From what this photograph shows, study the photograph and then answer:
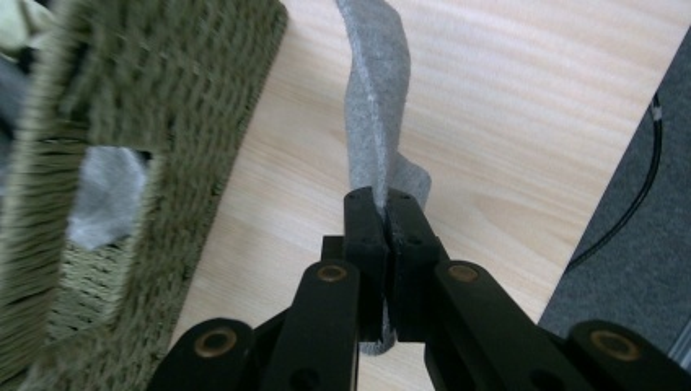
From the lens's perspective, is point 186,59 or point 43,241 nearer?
point 43,241

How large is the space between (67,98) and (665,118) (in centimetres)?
101.3

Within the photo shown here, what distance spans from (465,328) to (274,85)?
0.180 metres

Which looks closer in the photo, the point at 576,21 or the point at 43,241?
the point at 43,241

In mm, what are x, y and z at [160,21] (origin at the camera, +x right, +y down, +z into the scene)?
(-61, -57, 116)

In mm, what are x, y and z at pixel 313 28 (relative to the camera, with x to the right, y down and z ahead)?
(-17, -94, 198)

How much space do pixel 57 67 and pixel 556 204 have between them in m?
0.213

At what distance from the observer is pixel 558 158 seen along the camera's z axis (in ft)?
0.608

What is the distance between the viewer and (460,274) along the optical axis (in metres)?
0.072

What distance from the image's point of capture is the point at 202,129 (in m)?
0.164

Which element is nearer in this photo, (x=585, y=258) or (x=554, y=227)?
(x=554, y=227)

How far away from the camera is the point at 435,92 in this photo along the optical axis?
7.54 inches

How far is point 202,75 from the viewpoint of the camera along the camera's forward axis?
0.148 meters

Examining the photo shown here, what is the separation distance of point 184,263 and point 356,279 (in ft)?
0.537

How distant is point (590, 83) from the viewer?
0.590ft

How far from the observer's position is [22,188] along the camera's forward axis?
9.5 centimetres

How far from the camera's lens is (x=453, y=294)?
0.066m

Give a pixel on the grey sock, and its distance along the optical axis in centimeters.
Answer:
(375, 98), 9.7 centimeters
